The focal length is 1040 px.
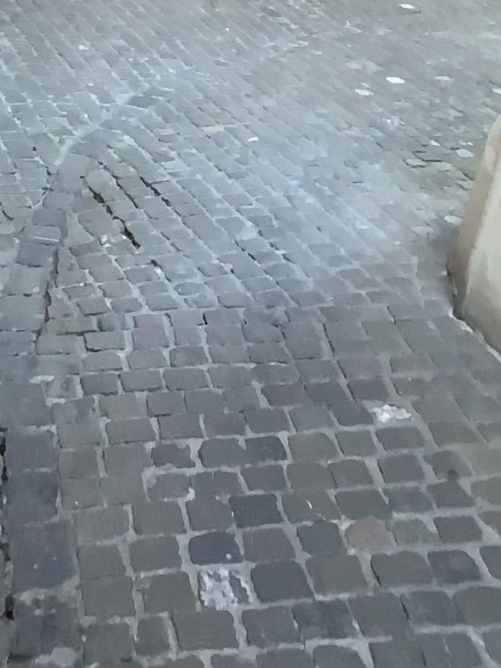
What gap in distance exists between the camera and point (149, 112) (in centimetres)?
449

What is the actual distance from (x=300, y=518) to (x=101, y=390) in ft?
2.13

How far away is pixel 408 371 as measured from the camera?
8.77ft

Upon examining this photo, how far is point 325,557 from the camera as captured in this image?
2.04 metres

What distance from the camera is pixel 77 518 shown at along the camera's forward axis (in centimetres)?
209

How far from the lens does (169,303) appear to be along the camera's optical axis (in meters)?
2.95

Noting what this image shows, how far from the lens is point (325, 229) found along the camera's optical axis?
3.50 meters

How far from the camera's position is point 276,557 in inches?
79.8

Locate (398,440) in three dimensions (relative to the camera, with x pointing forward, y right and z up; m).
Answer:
(2.41, 0.34, -0.24)

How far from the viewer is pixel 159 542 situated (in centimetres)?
204

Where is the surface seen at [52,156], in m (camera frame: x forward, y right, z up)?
(3.93, -0.76, 0.68)

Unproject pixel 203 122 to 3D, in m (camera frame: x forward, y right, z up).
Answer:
(4.44, -0.20, 0.91)

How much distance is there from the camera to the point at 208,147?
164 inches
